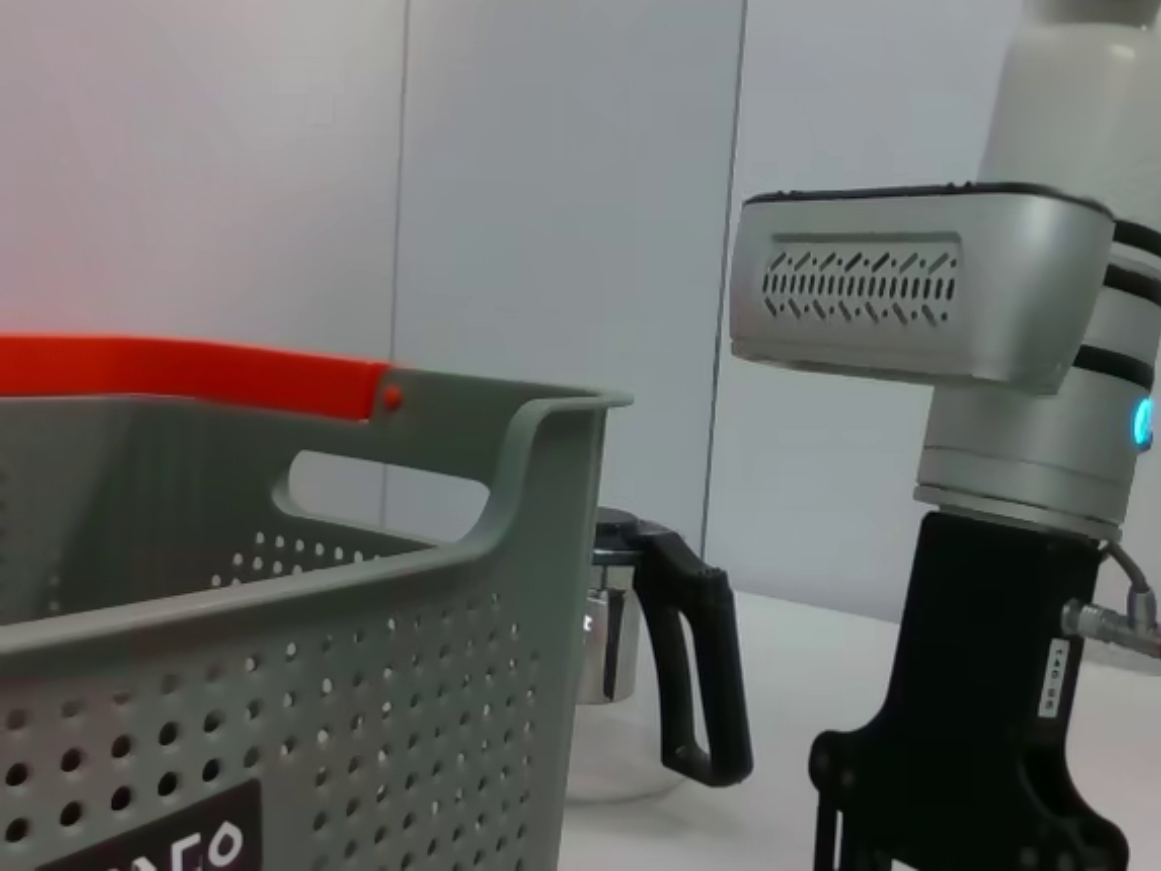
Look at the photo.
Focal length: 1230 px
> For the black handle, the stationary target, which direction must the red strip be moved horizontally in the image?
right
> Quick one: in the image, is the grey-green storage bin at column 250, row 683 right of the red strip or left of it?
right
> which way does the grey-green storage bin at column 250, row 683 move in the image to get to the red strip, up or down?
up
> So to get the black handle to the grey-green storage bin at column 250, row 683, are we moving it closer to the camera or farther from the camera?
closer
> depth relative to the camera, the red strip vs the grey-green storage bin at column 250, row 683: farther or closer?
farther
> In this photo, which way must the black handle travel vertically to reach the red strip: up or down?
up
